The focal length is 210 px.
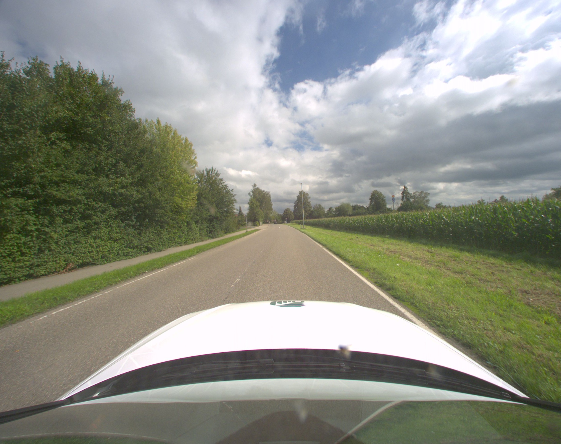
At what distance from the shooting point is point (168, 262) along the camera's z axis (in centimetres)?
819

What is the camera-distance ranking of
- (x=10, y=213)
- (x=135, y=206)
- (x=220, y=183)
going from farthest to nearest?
(x=220, y=183)
(x=135, y=206)
(x=10, y=213)

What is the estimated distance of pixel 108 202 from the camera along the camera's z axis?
38.0 ft

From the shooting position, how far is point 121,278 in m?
5.91

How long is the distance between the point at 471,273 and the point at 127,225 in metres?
16.2

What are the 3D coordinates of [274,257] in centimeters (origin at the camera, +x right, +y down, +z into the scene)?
(-39, 150, 870)

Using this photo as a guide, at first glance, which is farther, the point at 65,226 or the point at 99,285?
the point at 65,226

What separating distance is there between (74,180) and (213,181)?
1935cm

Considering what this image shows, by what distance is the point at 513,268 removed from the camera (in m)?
5.98

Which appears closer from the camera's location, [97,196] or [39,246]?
[39,246]

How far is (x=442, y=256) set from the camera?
7.93 metres

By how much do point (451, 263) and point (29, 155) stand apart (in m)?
13.8

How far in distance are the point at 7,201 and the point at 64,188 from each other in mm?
2335

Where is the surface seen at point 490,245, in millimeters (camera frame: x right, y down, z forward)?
(9436, 1093, 9601)

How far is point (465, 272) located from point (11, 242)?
574 inches

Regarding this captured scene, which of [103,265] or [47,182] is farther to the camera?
[103,265]

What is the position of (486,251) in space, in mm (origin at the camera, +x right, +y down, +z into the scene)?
(8016, 1191, 8317)

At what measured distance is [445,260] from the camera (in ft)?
23.7

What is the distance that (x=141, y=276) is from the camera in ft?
20.9

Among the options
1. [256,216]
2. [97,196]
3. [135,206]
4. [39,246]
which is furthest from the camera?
[256,216]

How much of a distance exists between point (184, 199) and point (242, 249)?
9306 millimetres

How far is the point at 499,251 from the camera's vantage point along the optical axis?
8.76 m

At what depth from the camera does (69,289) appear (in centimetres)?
493
